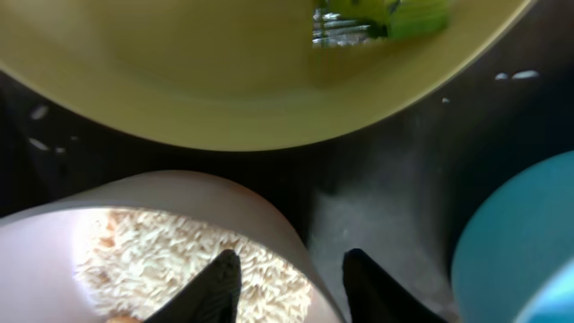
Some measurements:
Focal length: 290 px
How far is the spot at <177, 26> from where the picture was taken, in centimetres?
9.1
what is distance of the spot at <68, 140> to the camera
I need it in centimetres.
10.5
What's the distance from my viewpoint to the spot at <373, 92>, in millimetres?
96
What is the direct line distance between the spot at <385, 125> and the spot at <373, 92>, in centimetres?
1.5
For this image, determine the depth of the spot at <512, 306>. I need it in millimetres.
80
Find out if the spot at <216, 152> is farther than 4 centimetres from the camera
yep
